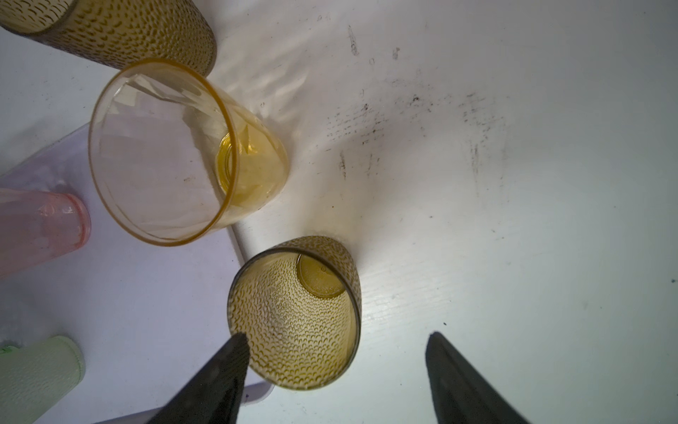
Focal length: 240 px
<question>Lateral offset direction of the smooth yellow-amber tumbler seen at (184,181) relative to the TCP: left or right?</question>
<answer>Left</answer>
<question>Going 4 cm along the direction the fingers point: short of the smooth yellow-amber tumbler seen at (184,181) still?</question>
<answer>Yep</answer>
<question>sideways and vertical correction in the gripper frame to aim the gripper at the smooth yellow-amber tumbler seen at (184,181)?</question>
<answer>Left by 10.5 cm, up by 2.8 cm</answer>
